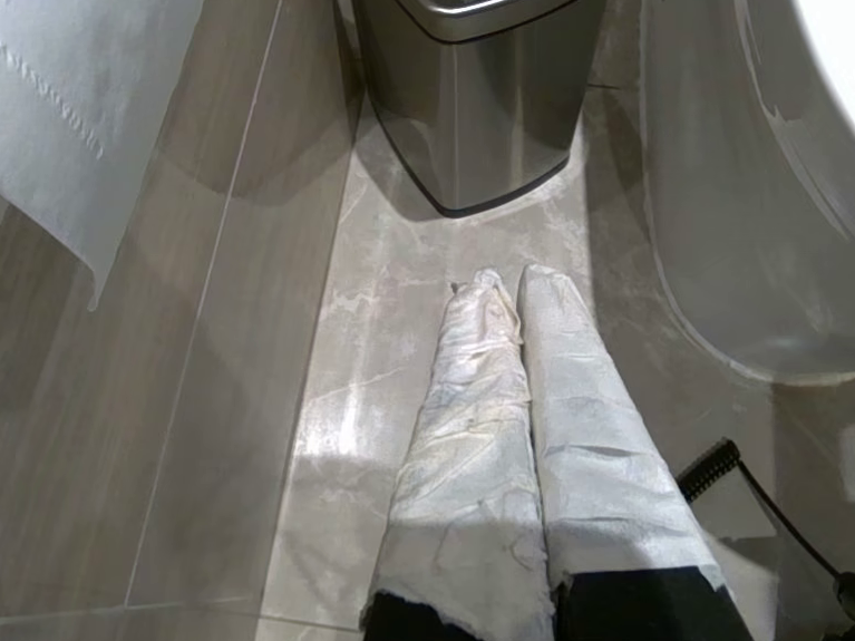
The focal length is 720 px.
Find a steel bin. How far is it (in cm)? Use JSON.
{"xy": [476, 90], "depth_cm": 60.6}
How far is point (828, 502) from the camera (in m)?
0.707
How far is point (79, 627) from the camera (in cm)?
37.2
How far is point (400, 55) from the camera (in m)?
0.607
